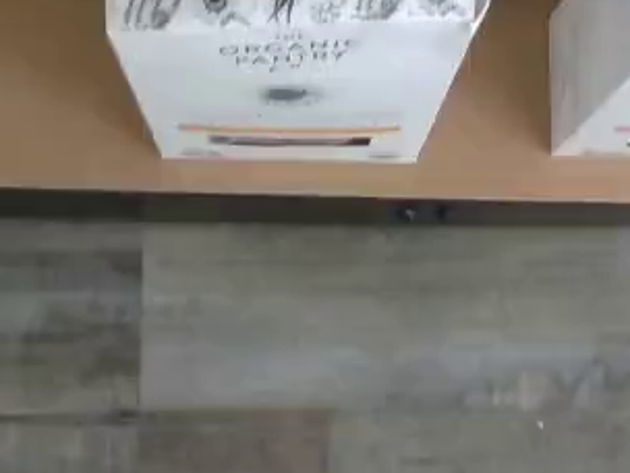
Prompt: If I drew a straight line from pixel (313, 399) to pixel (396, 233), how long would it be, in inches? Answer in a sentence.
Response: A string stretched from pixel (313, 399) to pixel (396, 233) would measure 3.8 inches.

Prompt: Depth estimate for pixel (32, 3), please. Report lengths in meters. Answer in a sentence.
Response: The z-distance from the camera to pixel (32, 3) is 0.593 meters.

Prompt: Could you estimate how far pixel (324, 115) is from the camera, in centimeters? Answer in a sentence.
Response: Pixel (324, 115) has a depth from the camera of 49.8 centimeters.

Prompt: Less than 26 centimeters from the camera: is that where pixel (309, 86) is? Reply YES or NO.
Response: NO

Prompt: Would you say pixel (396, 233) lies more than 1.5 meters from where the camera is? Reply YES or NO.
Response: NO

